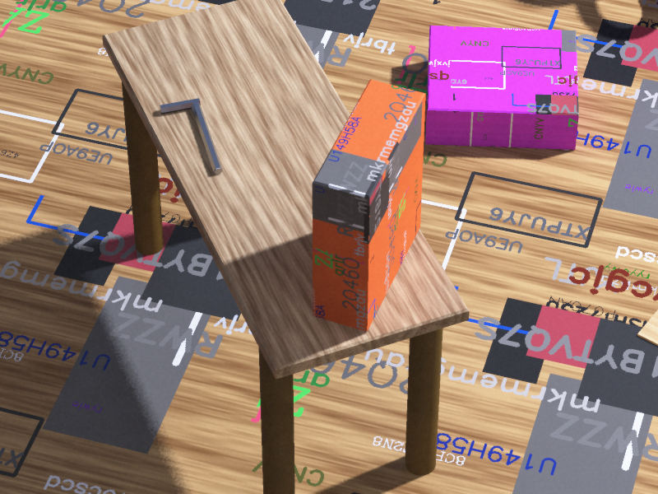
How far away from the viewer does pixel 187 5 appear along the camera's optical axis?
138.2cm

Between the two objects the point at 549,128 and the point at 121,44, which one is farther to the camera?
the point at 549,128

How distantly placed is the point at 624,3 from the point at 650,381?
0.290 meters

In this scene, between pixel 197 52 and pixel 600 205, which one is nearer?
pixel 197 52

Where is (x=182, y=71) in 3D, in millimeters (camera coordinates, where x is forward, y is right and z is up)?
(1148, -71, 85)

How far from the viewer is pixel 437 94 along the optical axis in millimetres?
1289

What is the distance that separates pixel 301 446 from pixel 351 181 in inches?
8.51

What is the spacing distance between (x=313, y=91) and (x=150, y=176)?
0.368 ft

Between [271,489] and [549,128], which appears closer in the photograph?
[271,489]

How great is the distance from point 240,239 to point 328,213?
0.092 meters

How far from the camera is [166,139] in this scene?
3.657ft

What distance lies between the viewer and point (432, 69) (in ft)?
4.274

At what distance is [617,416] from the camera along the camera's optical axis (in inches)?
45.92

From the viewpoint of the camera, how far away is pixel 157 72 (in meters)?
1.147

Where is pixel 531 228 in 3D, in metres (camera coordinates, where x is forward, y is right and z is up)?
(1.256, 0.107, 0.010)

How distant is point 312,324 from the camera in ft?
3.390

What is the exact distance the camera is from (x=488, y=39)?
1320mm
